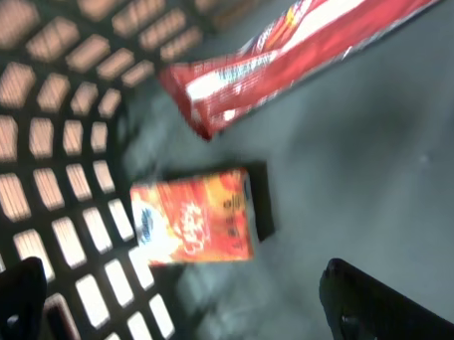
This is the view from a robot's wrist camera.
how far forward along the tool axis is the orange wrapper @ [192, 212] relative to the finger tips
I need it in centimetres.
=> about 8.6 centimetres
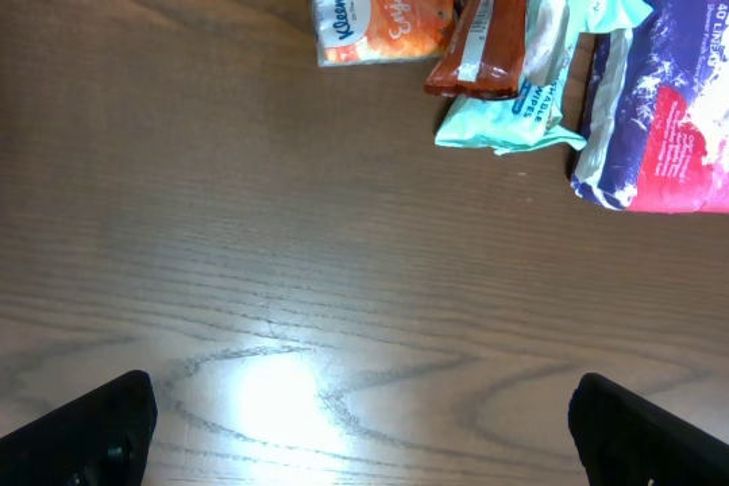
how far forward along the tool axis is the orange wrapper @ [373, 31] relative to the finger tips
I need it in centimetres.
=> about 17.5 centimetres
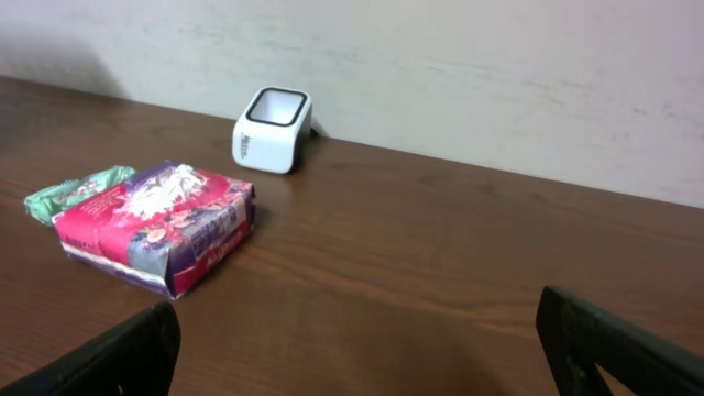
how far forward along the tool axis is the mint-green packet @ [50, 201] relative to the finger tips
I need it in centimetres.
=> about 23.1 centimetres
